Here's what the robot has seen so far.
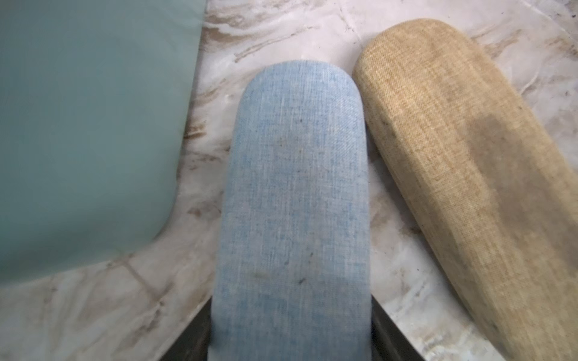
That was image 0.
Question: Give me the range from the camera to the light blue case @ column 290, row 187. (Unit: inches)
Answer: 3 inches

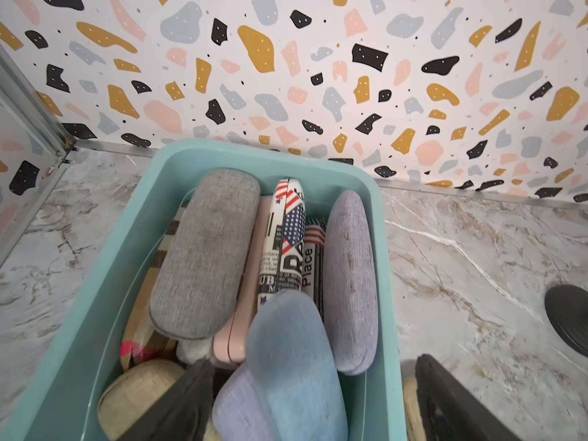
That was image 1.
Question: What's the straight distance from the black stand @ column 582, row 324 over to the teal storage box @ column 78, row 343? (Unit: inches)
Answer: 25 inches

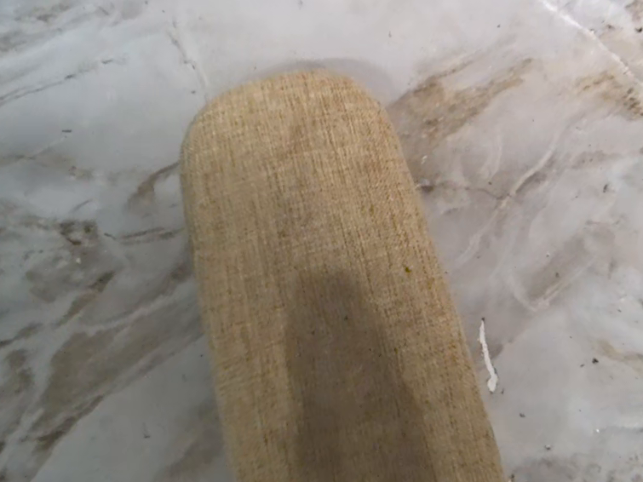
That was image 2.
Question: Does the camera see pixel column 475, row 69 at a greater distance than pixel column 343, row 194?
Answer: yes

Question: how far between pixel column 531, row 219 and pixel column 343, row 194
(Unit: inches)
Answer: 3 inches

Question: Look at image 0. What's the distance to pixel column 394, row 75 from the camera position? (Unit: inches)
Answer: 3 inches

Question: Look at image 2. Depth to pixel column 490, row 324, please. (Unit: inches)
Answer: 6 inches

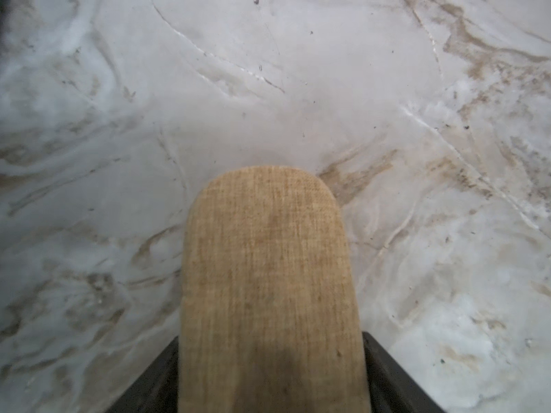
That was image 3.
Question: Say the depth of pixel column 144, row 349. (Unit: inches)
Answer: 4 inches

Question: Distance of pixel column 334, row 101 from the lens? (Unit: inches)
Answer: 5 inches

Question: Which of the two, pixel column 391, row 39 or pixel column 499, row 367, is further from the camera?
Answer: pixel column 391, row 39

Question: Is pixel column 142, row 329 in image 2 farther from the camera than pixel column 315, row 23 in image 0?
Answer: yes

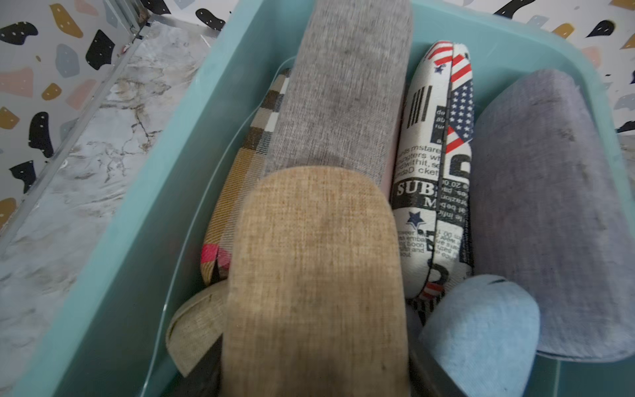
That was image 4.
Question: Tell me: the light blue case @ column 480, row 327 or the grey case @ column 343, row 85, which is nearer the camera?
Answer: the light blue case

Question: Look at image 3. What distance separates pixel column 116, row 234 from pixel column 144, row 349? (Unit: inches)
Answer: 2 inches

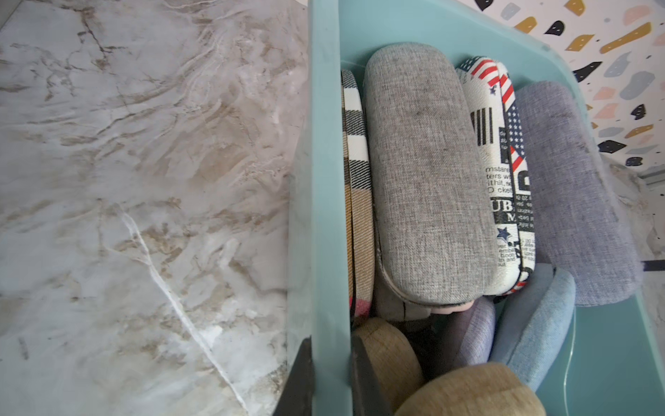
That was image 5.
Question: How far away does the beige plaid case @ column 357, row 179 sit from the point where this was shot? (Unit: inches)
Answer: 6 inches

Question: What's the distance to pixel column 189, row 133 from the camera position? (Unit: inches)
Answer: 10 inches

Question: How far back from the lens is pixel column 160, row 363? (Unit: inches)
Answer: 8 inches

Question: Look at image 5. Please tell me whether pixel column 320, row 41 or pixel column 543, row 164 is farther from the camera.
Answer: pixel column 543, row 164

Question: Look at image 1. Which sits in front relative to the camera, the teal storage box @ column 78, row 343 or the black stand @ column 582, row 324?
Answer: the teal storage box

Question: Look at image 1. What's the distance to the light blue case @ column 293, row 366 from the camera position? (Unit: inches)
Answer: 6 inches

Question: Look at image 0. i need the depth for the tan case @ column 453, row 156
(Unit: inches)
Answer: 3 inches

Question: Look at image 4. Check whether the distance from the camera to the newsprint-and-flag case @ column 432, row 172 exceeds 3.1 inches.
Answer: yes

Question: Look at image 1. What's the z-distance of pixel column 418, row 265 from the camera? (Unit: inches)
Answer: 16 inches

